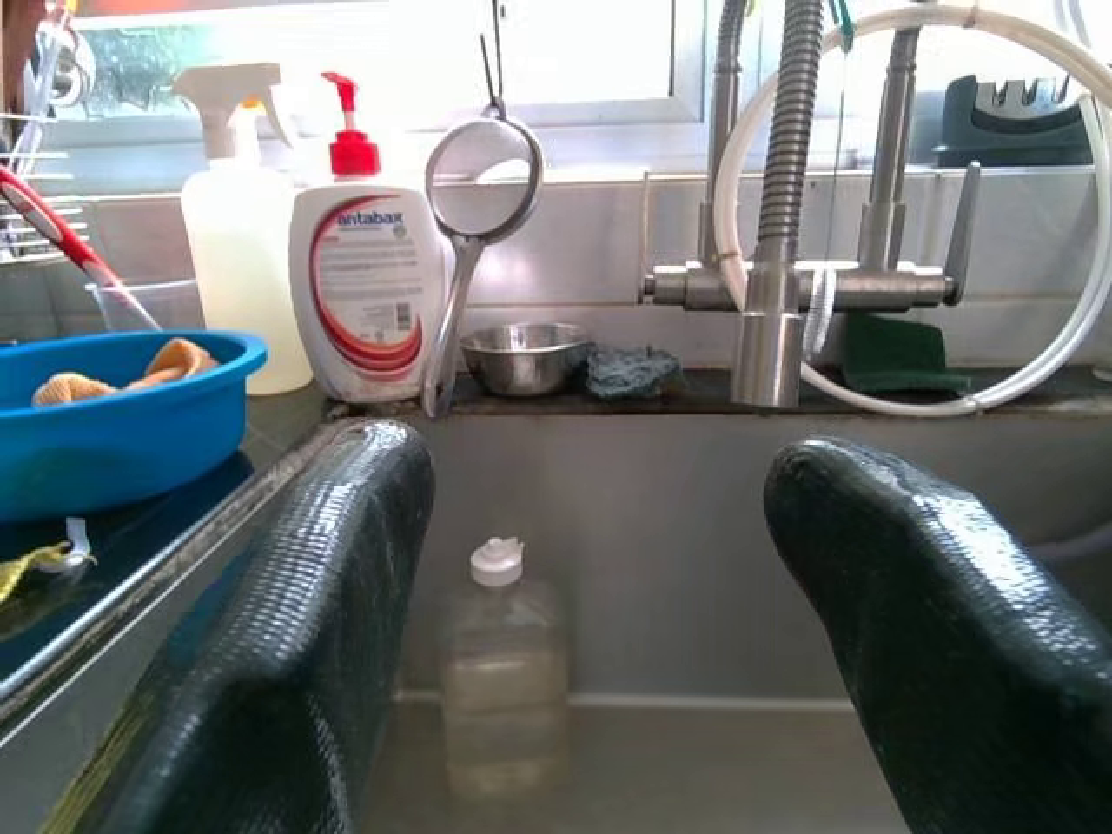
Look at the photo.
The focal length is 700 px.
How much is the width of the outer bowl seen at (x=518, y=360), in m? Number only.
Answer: 0.073
